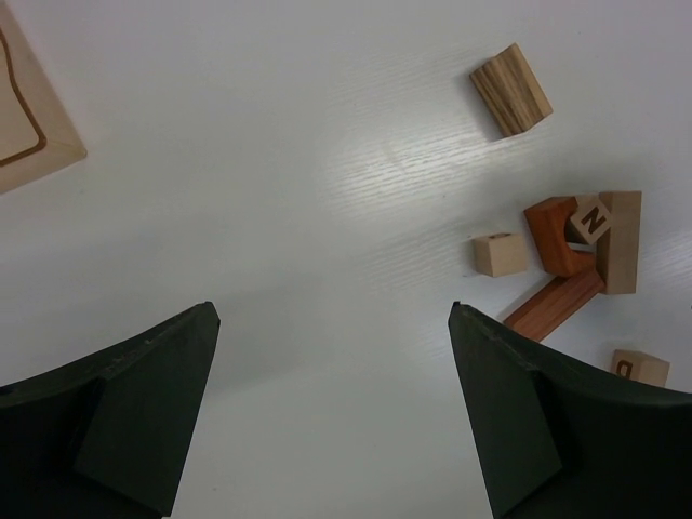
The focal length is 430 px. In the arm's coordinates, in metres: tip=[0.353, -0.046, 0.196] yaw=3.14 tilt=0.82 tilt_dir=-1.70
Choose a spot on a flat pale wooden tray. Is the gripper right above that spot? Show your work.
Flat pale wooden tray: pixel (31, 119)
Going straight down, the gripper lands at: (309, 269)
Offset right in the image ≈ -0.161 m
Offset up in the image ≈ 0.096 m
Image right, in the arm's axes = (cos(yaw), sin(yaw)) = (cos(3.14), sin(3.14)) = (-1.000, 0.002)
Image up, in the arm's axes = (-sin(yaw), cos(yaw)) = (-0.002, -1.000)
Move = offset right * image right + offset up * image up = -0.161 * (-1.000, 0.002) + 0.096 * (-0.002, -1.000) = (0.161, -0.096) m
Target = tip + move = (0.353, -0.046) + (0.161, -0.096) = (0.514, -0.142) m
Length of the move = sqrt(0.161^2 + (-0.096)^2) = 0.187 m
Lined up (within 0.02 m)? 0.187 >= 0.02, so no
